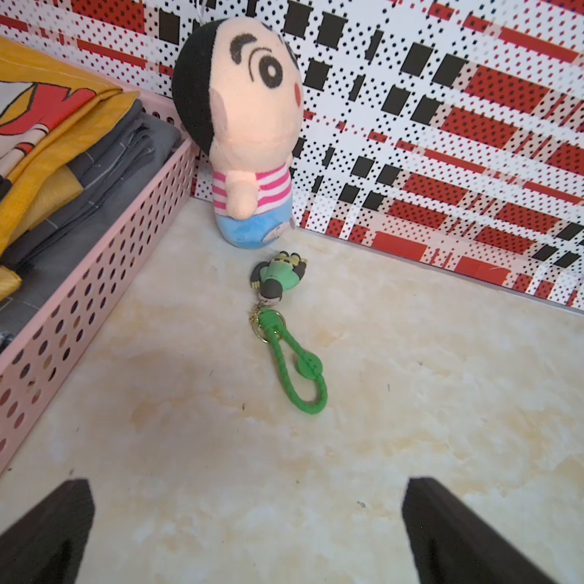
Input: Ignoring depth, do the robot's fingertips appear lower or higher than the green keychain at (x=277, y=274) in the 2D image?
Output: lower
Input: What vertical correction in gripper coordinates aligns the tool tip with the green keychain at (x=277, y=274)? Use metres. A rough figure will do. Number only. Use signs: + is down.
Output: 0.04
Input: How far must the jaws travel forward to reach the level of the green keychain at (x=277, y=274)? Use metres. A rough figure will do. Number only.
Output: 0.23
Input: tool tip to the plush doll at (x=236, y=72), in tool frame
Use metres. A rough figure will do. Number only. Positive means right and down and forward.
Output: (-0.01, -0.11, 0.22)
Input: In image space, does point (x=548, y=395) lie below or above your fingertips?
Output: above
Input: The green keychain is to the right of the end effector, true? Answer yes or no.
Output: yes
